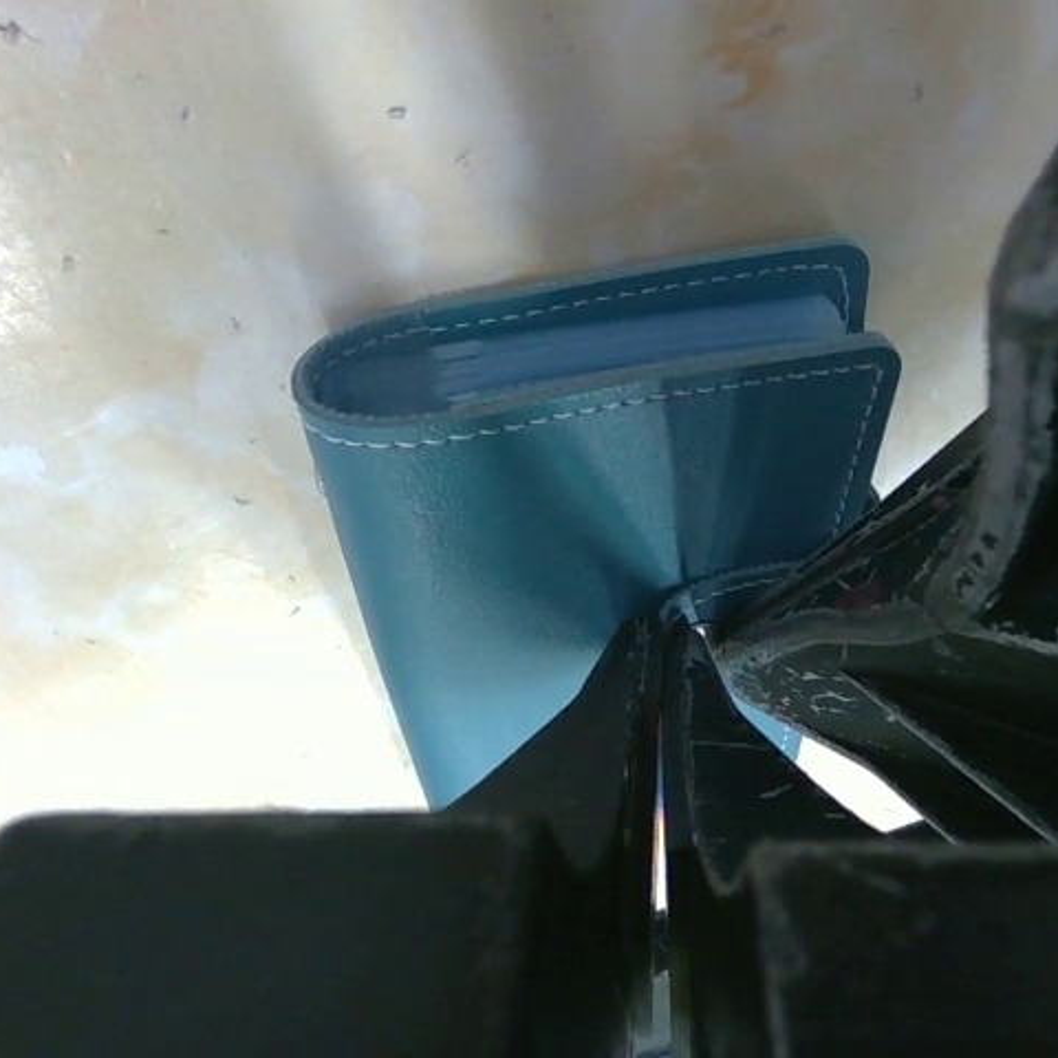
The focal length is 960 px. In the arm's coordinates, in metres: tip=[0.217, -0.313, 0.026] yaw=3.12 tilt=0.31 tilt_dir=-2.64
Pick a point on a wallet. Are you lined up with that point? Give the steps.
Wallet: at (591, 435)
Spot straight below the gripper: (627, 572)
Error right in the image ≈ -0.009 m
Error up in the image ≈ 0.045 m
Image right, in the arm's axes = (cos(yaw), sin(yaw)) = (cos(3.12), sin(3.12)) = (-1.000, 0.022)
Image up, in the arm's axes = (-sin(yaw), cos(yaw)) = (-0.022, -1.000)
Move = error right × image right + error up × image up = -0.009 × (-1.000, 0.022) + 0.045 × (-0.022, -1.000) = (0.008, -0.045) m
New position = tip + move = (0.217, -0.313) + (0.008, -0.045) = (0.225, -0.358) m
Length of the move = √(0.008² + (-0.045)²) = 0.046 m
Lined up (within 0.02 m)? 0.046 ≥ 0.02, so no
